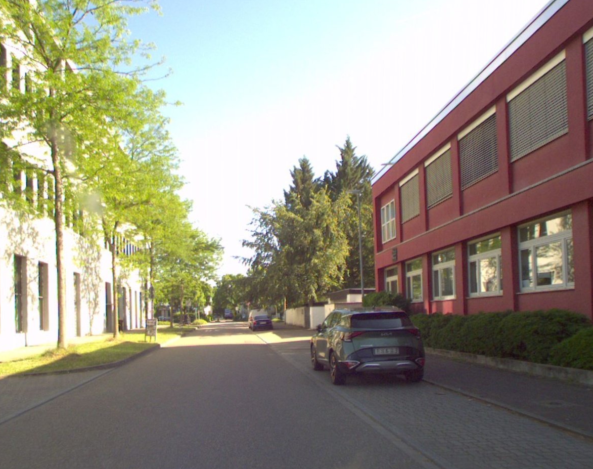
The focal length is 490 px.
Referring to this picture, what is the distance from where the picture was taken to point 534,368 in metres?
11.0

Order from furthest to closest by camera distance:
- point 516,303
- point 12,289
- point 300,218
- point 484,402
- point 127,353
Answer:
1. point 300,218
2. point 12,289
3. point 127,353
4. point 516,303
5. point 484,402

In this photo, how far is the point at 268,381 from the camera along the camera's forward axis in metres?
10.7

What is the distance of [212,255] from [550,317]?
49321 millimetres

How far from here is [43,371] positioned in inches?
480

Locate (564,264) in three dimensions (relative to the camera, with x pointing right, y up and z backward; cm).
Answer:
(647, -82, -1312)

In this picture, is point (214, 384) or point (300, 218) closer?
point (214, 384)

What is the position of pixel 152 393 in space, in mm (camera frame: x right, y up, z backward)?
(-2786, -3018, -8889)

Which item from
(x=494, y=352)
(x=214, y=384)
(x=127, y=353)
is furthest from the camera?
(x=127, y=353)

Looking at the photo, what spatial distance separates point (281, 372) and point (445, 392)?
4599mm

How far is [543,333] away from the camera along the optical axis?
1082 cm

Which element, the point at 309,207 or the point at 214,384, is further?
the point at 309,207

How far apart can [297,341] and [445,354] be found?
11.2m

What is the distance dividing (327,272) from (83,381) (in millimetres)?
28866

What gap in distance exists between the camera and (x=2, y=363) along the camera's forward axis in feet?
46.4

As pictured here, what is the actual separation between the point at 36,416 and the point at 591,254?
11975mm

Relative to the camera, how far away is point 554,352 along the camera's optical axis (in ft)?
34.2

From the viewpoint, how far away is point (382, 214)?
2707 cm

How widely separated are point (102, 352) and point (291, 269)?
24.2 meters

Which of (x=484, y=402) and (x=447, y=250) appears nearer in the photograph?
(x=484, y=402)

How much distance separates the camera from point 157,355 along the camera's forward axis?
60.1 ft

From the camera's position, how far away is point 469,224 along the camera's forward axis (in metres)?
17.2

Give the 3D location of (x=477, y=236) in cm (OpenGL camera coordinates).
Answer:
(578, -18, -1719)
